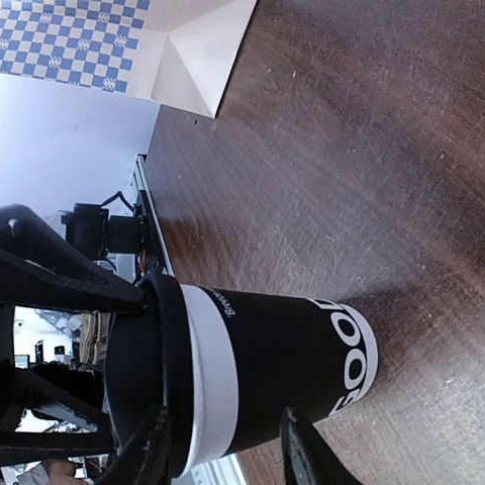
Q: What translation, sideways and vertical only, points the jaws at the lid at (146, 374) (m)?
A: 0.025 to the left, 0.008 up
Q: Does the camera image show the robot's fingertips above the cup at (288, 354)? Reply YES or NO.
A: NO
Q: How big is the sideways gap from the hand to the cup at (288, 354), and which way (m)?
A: 0.023 to the right
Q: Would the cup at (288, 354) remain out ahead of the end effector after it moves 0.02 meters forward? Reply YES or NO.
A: YES
